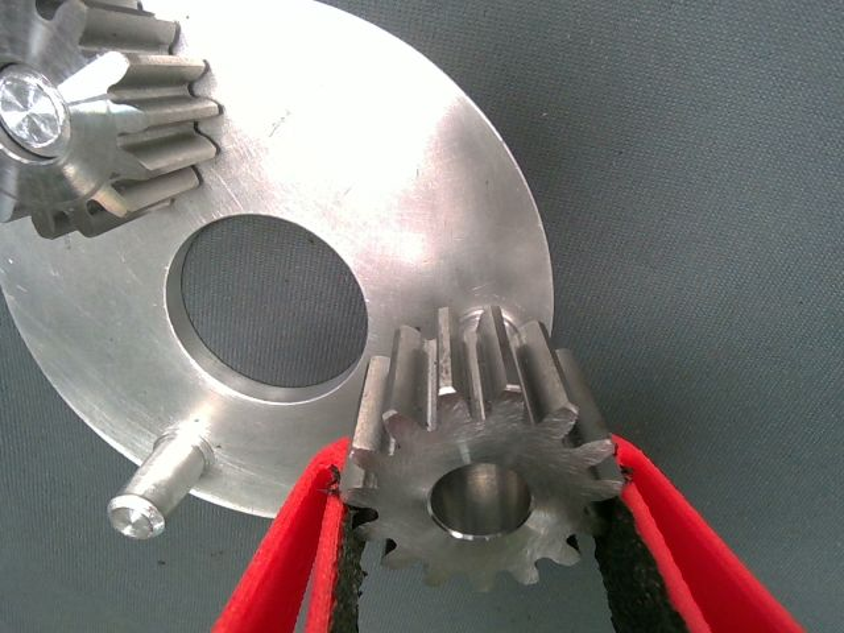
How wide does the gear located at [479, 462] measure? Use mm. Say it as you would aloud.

Thirty-eight millimetres.

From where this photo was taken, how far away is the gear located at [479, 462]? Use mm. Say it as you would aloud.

Seventy-three millimetres.

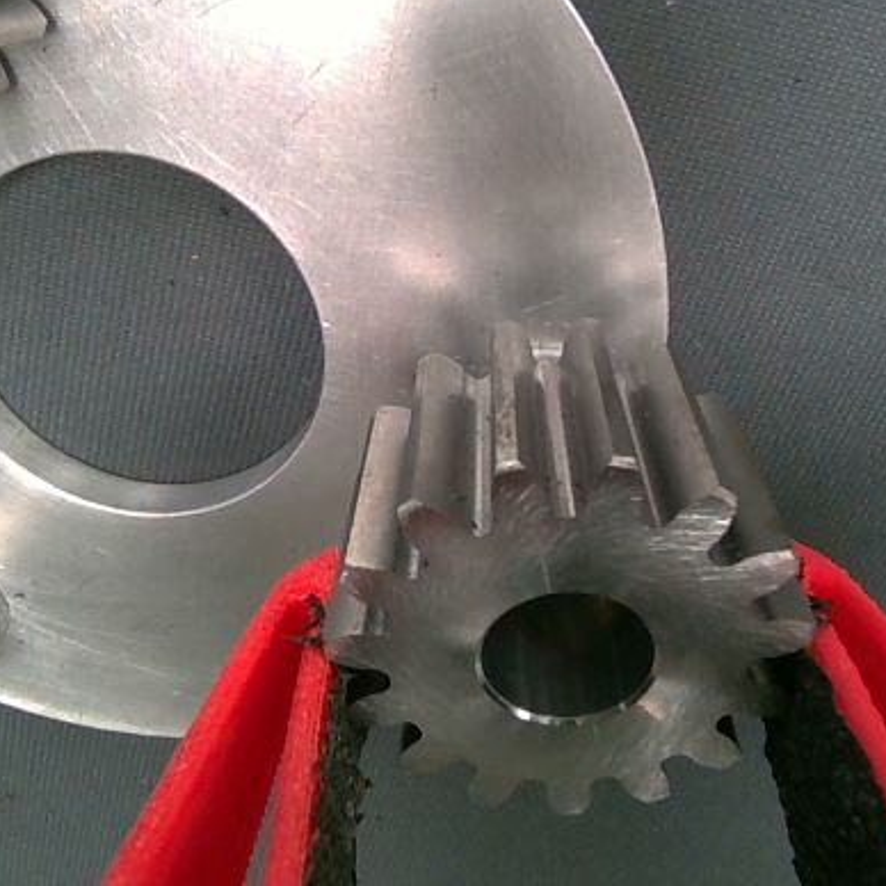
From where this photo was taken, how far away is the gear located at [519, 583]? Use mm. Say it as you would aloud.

Seventy-two millimetres.

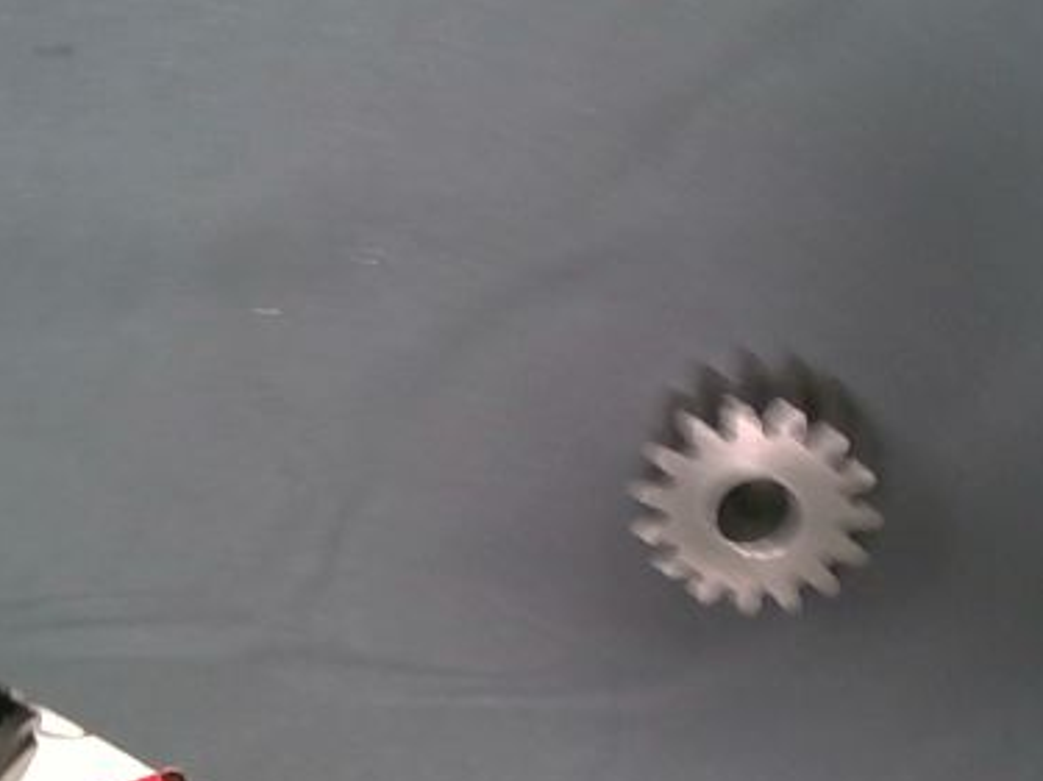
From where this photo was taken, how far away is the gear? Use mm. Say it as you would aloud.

One hundred ninety-five millimetres.

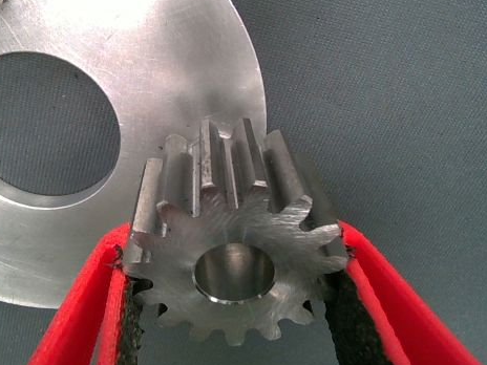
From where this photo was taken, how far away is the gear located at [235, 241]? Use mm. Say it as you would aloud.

Seventy-two millimetres.

